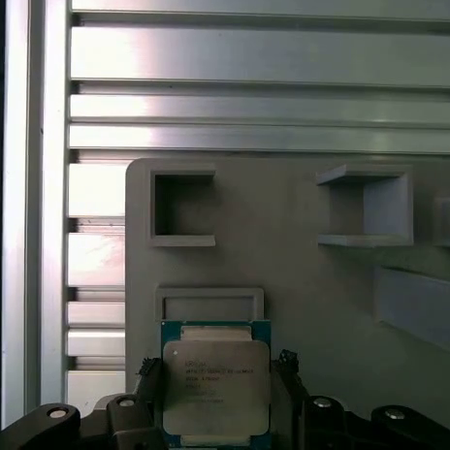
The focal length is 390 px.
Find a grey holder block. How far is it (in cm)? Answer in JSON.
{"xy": [369, 211], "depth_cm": 21.0}
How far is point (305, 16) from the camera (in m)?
0.224
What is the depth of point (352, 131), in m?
0.225
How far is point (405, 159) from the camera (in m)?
0.225
